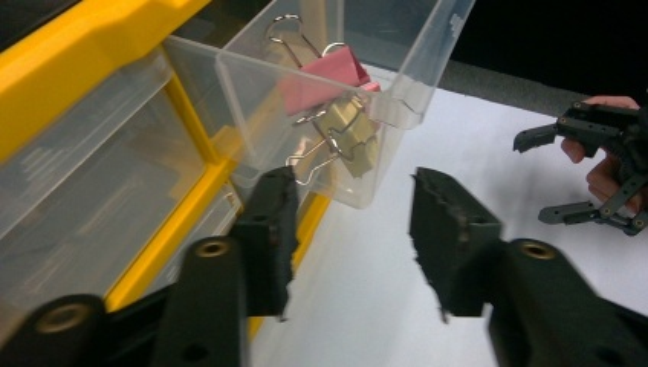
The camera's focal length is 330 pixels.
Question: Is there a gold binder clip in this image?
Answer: Yes

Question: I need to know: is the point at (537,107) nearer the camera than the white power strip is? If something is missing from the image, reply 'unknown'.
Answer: unknown

